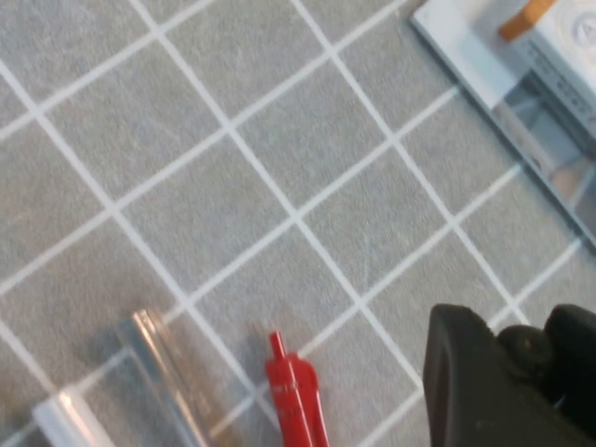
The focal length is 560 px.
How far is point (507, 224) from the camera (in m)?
0.217
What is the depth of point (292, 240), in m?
0.198
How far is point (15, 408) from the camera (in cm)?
17.3
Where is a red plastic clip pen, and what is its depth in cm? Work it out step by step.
Location: (292, 376)
Endpoints: (273, 396), (317, 385)
Span in pixels = √((317 - 273)² + (396 - 385)²) = 45 px
True span ≈ 1.5 cm
Depth = focal length · true span / span in pixels = 560 · 1.5 / 45 = 18.7 cm
